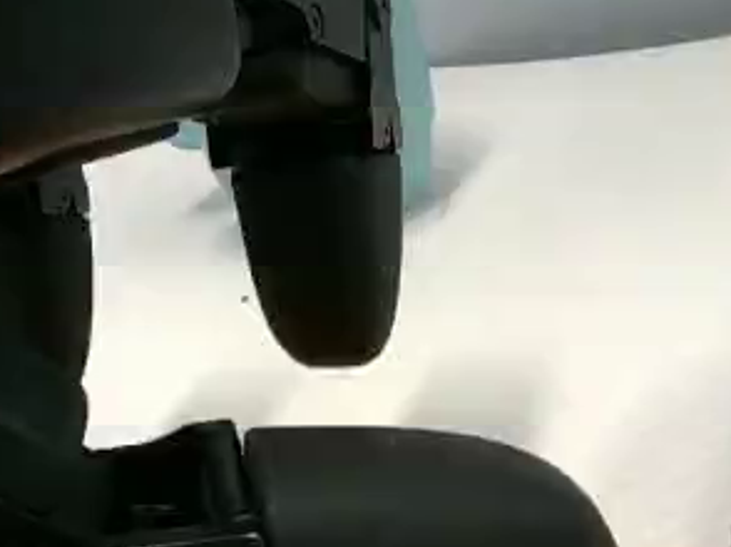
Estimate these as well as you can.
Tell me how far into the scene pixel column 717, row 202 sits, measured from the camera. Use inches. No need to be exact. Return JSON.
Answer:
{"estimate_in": 10}
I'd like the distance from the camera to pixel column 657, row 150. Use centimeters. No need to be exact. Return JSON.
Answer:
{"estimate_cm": 30}
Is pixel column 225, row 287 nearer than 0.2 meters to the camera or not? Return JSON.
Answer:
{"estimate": false}
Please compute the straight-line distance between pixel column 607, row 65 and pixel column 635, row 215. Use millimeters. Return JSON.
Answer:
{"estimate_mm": 146}
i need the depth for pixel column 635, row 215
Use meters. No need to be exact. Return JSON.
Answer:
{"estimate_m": 0.27}
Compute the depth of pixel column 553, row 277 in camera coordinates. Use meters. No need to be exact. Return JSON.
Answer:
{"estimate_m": 0.24}
